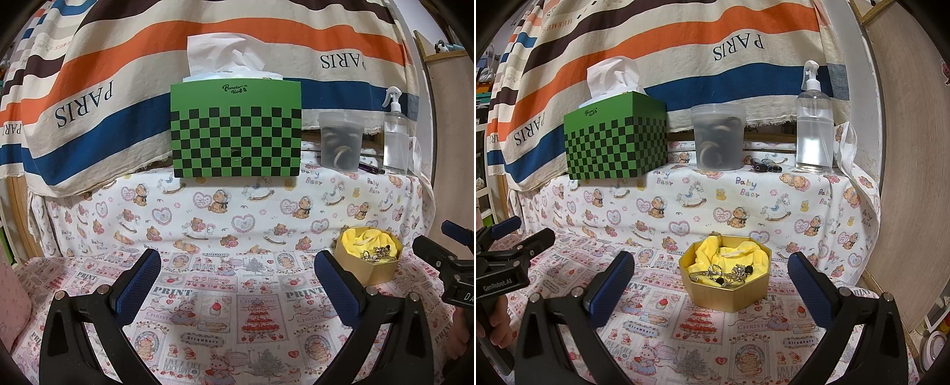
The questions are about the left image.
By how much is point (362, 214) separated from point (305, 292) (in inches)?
7.60

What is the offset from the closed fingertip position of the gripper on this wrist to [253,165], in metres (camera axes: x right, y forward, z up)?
(0.023, 0.105, 0.076)

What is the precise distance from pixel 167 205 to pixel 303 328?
255 millimetres

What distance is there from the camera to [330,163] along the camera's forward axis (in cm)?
29.3

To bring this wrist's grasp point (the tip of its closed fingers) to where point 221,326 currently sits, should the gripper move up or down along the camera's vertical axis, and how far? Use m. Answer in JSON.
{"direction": "down", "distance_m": 0.105}

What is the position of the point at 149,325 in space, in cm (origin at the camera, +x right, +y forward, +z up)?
(-9.5, 14.9, -14.3)

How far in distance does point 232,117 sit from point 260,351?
0.874 feet

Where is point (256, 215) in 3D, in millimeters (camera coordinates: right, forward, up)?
(32, 278, -28)

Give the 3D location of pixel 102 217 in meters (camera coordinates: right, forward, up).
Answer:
(-0.253, 0.276, -0.038)

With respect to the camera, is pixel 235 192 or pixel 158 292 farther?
pixel 235 192

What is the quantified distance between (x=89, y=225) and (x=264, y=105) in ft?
1.272

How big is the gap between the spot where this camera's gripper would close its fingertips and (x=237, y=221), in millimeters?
150

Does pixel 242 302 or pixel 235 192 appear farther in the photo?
pixel 235 192

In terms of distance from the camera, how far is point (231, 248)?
30.6 centimetres

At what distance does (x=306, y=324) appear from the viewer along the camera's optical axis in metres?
0.157

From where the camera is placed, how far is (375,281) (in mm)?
188

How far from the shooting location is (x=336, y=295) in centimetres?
7.3

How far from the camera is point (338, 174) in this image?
264mm

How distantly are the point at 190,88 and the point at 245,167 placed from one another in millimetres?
129

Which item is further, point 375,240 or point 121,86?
point 375,240

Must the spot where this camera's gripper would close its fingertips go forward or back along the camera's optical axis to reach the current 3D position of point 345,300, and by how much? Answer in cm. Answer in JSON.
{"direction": "back", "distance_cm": 6.8}

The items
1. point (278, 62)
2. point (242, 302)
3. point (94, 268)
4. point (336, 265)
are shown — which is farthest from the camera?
point (278, 62)

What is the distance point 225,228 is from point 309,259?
150mm

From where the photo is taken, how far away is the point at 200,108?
20.9 centimetres

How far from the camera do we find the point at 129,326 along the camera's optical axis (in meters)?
0.142

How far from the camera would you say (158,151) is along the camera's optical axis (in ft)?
0.954

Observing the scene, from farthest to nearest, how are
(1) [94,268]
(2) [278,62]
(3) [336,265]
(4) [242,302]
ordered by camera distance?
(2) [278,62] → (1) [94,268] → (4) [242,302] → (3) [336,265]
